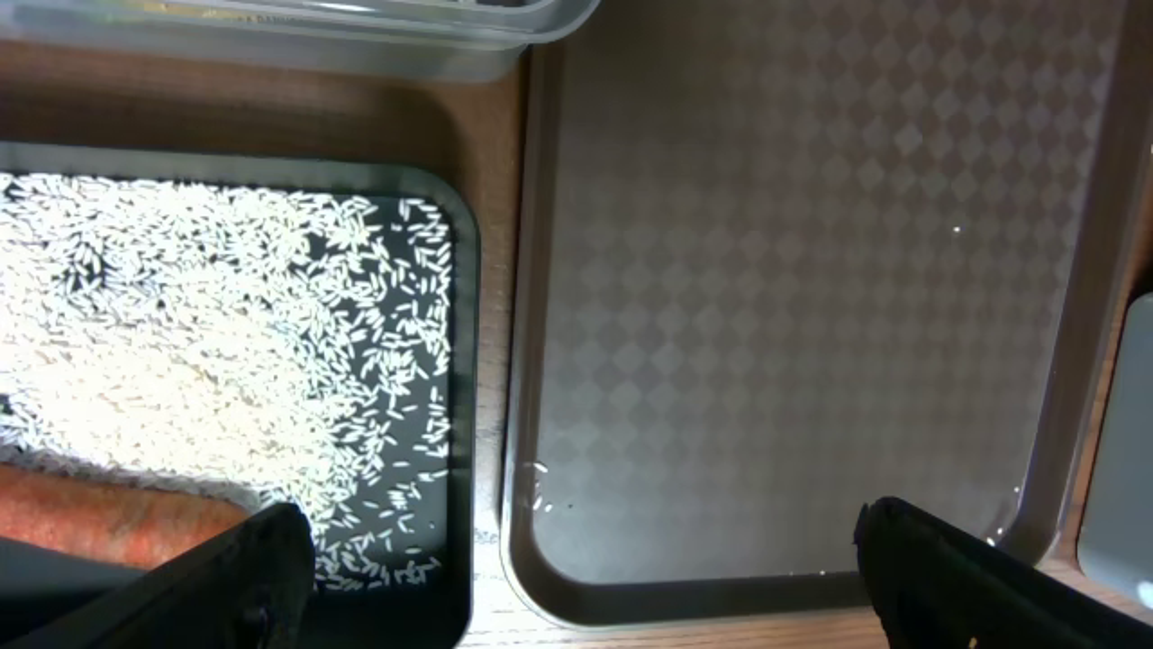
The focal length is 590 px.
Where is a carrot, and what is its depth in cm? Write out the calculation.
Location: (114, 523)
Edges: (111, 563), (124, 487)
Span in pixels = sqrt((124 - 111)^2 + (563 - 487)^2) = 77 px
Real span: about 2.6 cm
Depth = focal length * real span / span in pixels = 590 * 2.6 / 77 = 19.9 cm
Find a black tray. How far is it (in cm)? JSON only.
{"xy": [415, 615], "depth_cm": 24.8}
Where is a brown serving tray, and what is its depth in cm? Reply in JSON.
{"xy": [835, 173], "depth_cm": 26.3}
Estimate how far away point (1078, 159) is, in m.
0.289
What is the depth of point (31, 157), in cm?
19.8
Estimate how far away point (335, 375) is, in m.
0.232
